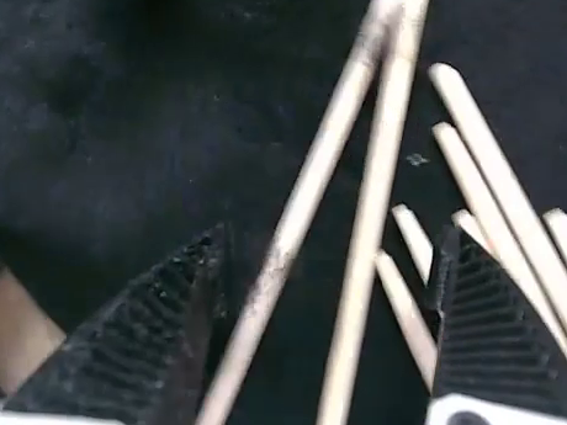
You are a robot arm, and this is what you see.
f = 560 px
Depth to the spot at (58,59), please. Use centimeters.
16.2 centimeters
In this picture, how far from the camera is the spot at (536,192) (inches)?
5.6 inches
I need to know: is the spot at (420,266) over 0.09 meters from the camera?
yes
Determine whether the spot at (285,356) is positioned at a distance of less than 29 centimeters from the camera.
yes
